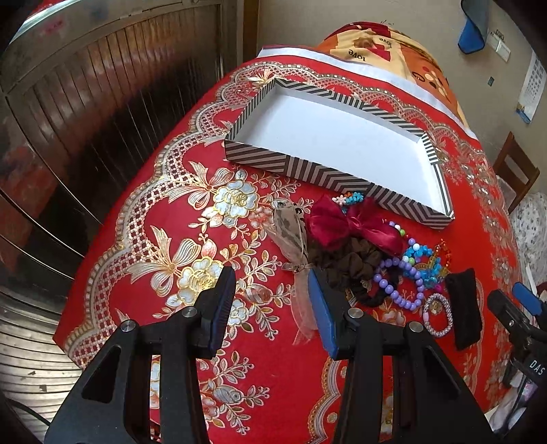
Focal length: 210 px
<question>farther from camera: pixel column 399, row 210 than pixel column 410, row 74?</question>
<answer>No.</answer>
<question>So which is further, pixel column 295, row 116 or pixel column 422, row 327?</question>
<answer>pixel column 295, row 116</answer>
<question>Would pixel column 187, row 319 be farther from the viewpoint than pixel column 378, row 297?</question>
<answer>No.</answer>
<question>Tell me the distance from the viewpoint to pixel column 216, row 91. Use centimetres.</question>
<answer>36.6</answer>
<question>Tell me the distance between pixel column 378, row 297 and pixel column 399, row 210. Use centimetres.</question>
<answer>11.9</answer>
